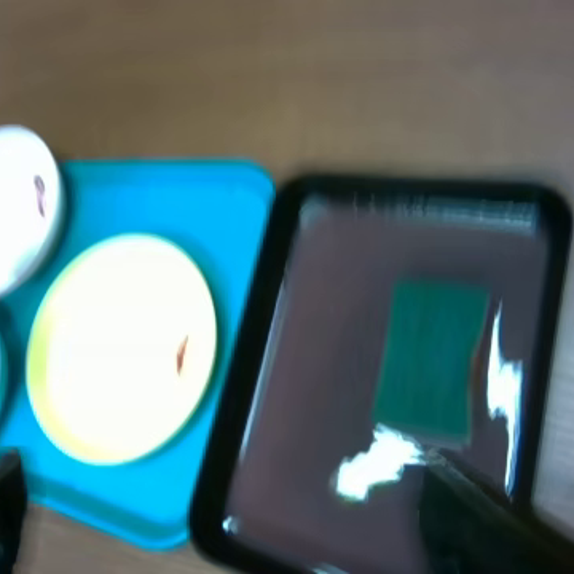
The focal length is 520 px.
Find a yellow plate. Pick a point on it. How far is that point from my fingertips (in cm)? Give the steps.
Where the fingertips would meet: pixel (219, 474), depth ≈ 9.5 cm
Yellow plate: pixel (123, 334), depth ≈ 44.0 cm
Ahead = object depth − fingertip depth = 44.0 − 9.5 = 34.5 cm
Right of the fingertips ≈ -8.2 cm
Down from the fingertips ≈ 0.7 cm
Straight-line distance = √(ahead² + right² + down²) = √(34.5² + (-8.2)² + 0.7²) = 35.5 cm
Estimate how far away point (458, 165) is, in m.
0.362
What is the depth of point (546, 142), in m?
0.340
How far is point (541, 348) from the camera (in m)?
0.302
